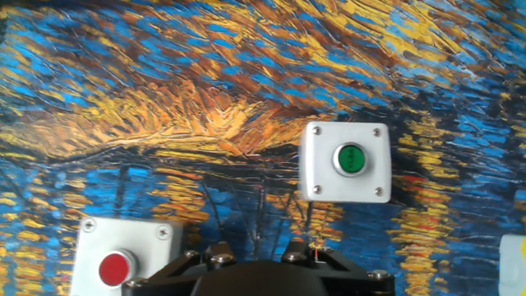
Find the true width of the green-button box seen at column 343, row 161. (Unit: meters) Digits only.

0.023

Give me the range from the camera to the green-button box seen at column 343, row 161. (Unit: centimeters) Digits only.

31.4

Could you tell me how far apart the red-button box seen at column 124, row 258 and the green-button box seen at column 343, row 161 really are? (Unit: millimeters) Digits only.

191

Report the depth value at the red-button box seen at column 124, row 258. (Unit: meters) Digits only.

0.284

